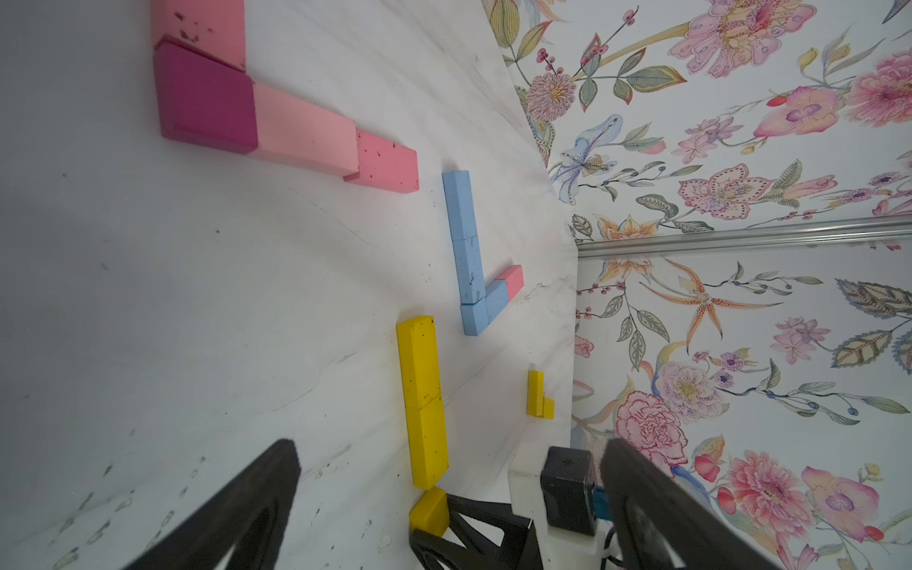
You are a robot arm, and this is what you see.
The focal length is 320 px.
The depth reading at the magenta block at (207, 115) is five inches.
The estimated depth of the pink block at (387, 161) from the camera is eight inches.
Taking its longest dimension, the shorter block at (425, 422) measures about two inches.
